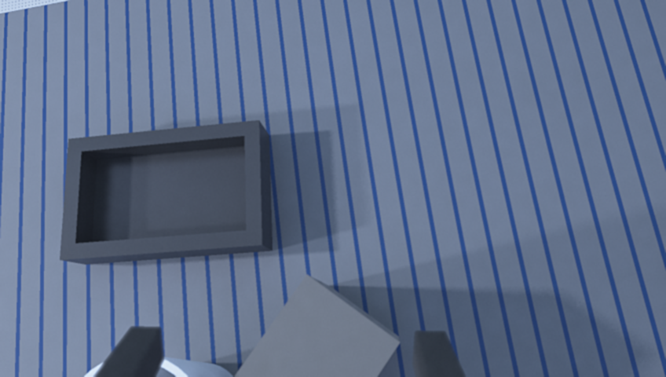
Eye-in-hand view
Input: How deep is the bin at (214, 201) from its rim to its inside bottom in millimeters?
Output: 17 mm.
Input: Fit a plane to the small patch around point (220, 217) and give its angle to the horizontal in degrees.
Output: 0°.
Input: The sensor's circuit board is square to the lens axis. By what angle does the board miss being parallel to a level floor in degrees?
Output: 15°.
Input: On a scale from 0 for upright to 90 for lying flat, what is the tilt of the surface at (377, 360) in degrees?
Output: 90°.
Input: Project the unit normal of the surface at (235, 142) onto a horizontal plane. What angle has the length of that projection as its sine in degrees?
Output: 89°.
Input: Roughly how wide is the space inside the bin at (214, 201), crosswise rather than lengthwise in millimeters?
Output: 54 mm.
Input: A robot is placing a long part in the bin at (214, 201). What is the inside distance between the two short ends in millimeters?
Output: 98 mm.
